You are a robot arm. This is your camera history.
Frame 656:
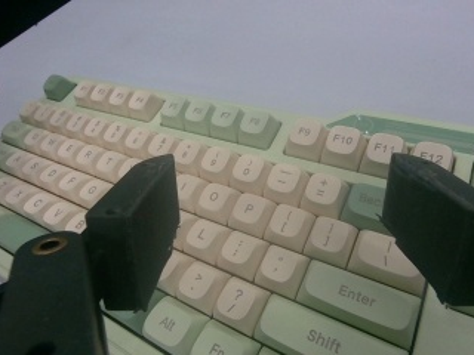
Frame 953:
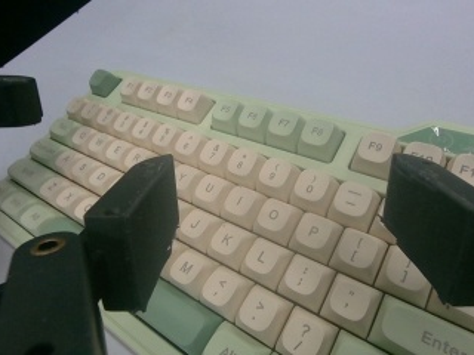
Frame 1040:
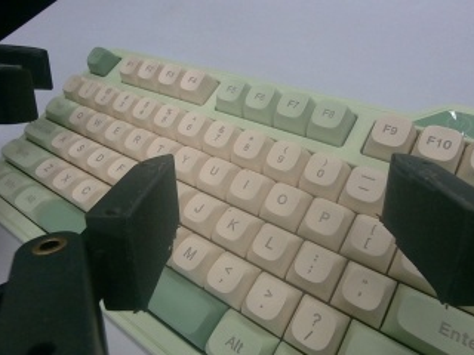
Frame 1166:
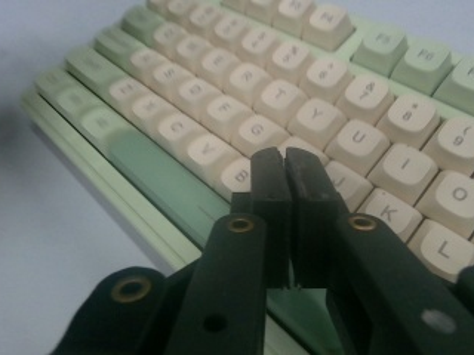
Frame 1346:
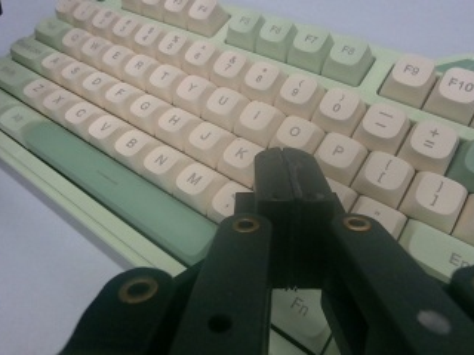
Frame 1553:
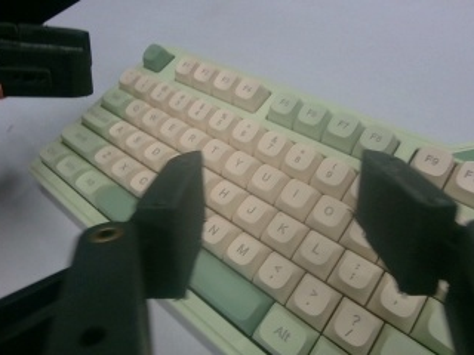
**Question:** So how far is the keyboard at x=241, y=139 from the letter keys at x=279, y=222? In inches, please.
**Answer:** 2.2

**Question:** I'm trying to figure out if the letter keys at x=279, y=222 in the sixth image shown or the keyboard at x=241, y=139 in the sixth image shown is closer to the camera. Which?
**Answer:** letter keys

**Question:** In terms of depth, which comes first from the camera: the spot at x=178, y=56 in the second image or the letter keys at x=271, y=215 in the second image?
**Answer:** letter keys at x=271, y=215 in the second image

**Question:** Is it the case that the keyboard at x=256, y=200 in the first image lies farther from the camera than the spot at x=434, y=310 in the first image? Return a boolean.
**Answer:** true

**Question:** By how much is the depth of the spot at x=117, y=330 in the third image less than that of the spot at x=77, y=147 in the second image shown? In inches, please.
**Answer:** 2.6

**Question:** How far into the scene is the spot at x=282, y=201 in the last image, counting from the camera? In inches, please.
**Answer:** 6.3

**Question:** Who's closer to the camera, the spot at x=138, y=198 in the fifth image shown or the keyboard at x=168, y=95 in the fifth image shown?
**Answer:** spot at x=138, y=198 in the fifth image shown

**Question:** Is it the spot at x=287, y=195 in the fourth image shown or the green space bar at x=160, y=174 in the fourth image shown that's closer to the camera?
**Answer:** spot at x=287, y=195 in the fourth image shown

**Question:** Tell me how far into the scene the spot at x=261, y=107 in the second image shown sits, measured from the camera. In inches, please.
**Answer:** 6.8

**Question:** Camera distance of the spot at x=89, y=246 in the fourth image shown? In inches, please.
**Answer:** 5.7

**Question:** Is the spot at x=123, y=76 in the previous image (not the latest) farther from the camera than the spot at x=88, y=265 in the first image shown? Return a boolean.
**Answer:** true

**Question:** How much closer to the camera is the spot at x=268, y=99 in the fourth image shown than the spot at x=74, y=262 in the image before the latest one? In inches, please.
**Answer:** 0.8

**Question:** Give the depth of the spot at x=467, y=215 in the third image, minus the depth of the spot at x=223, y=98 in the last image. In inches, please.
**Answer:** -6.0

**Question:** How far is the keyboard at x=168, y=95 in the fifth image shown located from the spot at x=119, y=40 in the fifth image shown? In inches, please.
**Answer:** 2.2

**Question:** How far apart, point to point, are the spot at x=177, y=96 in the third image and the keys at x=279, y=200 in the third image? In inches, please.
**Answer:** 4.0

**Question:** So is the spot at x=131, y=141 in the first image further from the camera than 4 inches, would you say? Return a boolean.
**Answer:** true

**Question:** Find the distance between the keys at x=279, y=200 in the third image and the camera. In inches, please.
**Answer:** 5.3

